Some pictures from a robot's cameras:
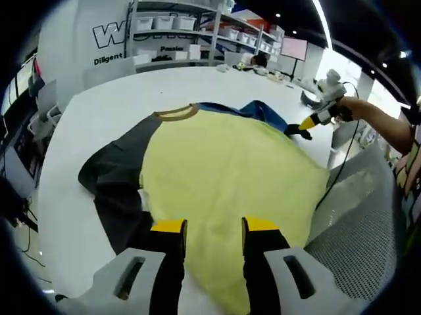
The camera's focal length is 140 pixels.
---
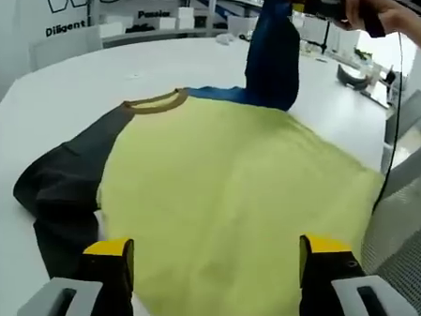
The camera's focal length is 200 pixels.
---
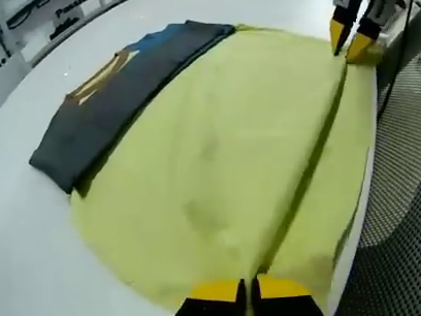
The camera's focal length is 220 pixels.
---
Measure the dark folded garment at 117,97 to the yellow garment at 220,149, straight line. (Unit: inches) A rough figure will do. 6 inches
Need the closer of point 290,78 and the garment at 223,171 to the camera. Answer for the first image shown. The garment at 223,171
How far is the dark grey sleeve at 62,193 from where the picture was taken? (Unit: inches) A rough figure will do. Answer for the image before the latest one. 6 inches
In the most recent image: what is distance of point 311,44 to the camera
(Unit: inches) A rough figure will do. 10 inches
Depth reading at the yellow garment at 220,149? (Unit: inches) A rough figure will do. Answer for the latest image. 7 inches
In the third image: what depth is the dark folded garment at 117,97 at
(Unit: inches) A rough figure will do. 10 inches
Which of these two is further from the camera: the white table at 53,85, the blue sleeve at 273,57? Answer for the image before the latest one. The white table
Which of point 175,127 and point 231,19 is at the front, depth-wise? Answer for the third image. Point 175,127
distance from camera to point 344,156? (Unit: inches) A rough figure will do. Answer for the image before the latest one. 11 inches
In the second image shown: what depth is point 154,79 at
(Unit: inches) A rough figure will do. 18 inches
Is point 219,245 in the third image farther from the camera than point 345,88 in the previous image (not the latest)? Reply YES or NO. NO
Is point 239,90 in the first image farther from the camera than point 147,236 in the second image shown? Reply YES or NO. YES
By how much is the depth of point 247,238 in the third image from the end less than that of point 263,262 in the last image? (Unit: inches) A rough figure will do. 1 inch
